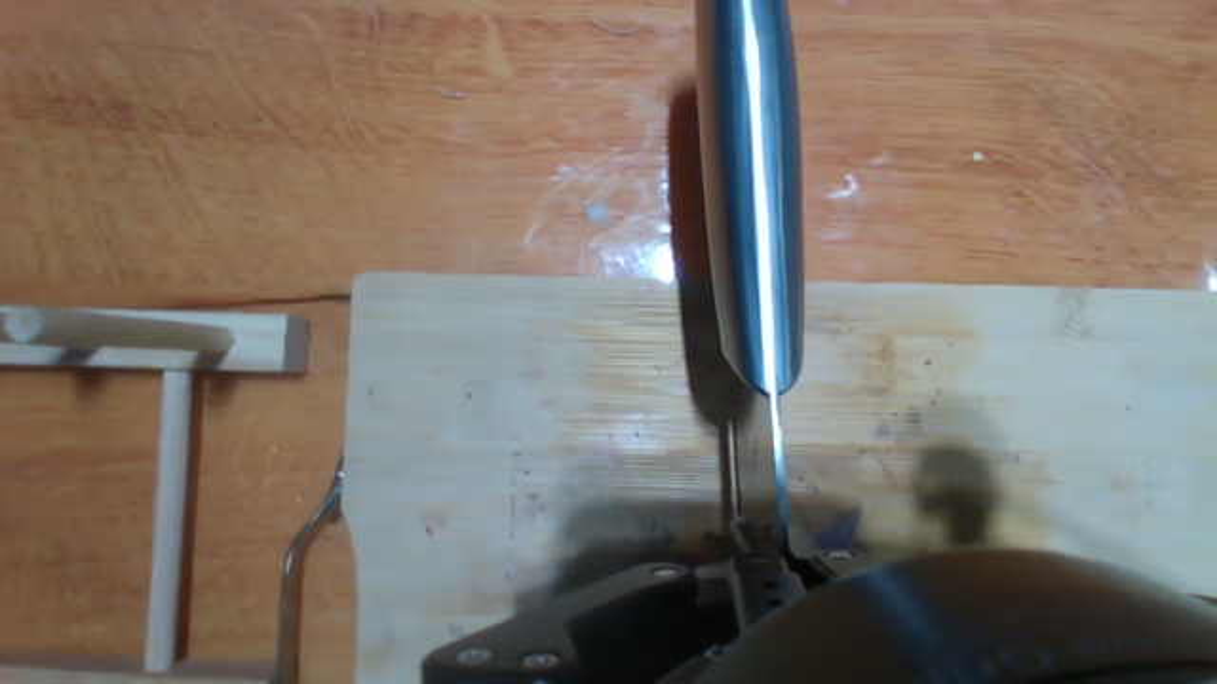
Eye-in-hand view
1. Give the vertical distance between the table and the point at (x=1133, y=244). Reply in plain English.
It's 0.000 m up.
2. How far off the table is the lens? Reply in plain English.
The camera is at 0.302 m.
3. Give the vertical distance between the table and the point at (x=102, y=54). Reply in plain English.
Its height is 0.000 m.
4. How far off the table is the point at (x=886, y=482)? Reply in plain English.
Its height is 0.019 m.
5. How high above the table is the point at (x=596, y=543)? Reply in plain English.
Its height is 0.018 m.
